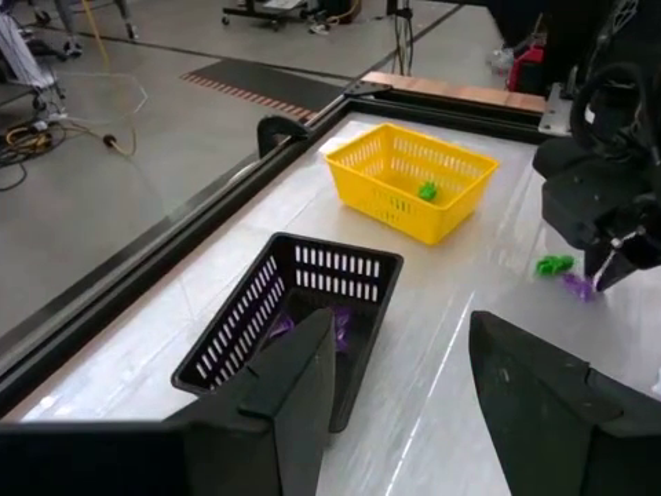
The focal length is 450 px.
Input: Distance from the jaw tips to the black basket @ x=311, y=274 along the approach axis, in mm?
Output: 258
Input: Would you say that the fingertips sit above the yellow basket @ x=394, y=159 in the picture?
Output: No.
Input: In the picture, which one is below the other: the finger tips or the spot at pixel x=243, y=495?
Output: The spot at pixel x=243, y=495.
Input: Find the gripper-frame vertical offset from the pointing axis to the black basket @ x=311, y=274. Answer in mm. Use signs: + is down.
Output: 94
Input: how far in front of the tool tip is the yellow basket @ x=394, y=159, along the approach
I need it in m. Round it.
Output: 0.45
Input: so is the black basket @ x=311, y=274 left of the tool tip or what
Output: Yes.
